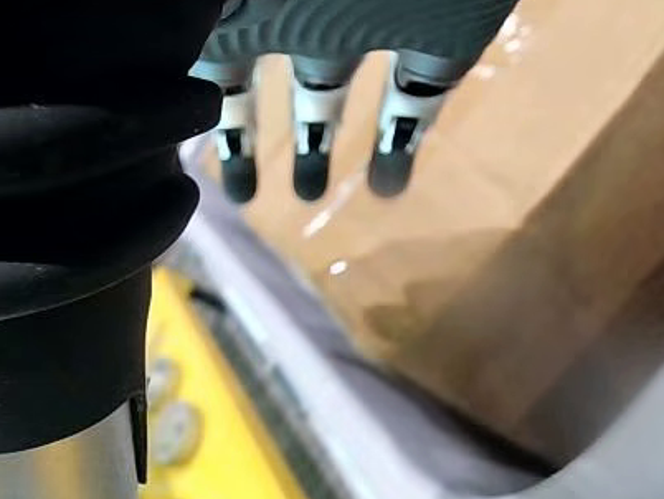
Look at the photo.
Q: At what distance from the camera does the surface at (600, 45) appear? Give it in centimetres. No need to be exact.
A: ~20 centimetres
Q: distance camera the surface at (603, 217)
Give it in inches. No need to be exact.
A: ~8 inches
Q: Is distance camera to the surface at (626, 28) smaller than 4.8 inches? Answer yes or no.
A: no
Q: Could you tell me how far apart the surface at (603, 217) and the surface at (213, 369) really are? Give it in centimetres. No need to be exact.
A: ~68 centimetres
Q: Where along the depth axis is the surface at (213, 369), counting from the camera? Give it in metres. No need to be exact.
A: ~0.78 metres
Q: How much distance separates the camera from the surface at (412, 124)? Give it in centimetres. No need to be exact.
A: ~14 centimetres
